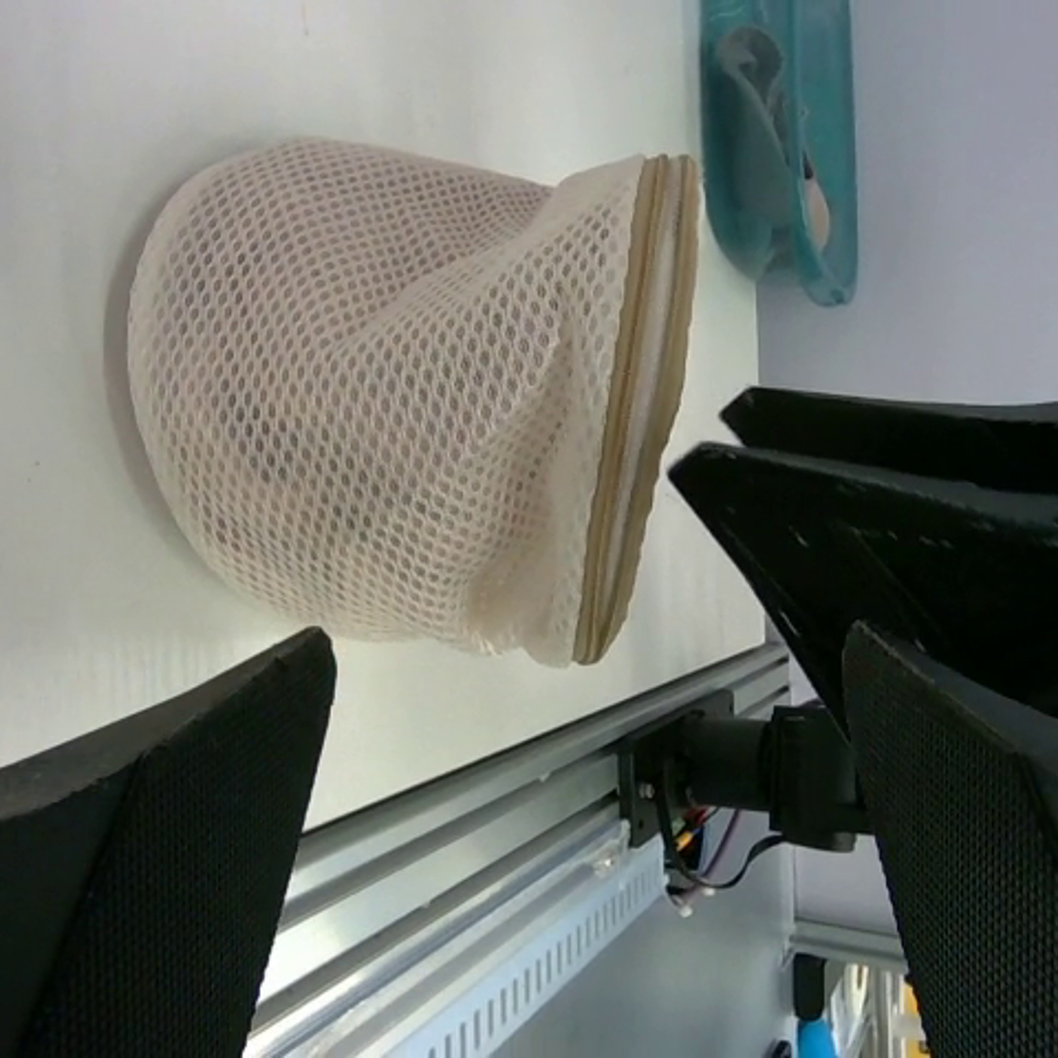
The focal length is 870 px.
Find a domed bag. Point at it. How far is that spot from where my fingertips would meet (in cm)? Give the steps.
Where the fingertips would meet: pixel (580, 641), depth ≈ 14.9 cm
Domed bag: pixel (380, 397), depth ≈ 22.4 cm
Ahead = object depth - fingertip depth = 22.4 - 14.9 = 7.5 cm
Right of the fingertips ≈ -5.3 cm
Down from the fingertips ≈ -5.4 cm
Straight-line distance = √(ahead² + right² + down²) = √(7.5² + (-5.3)² + (-5.4)²) = 10.7 cm
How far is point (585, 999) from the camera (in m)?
0.493
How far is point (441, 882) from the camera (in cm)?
38.0
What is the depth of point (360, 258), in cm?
24.9
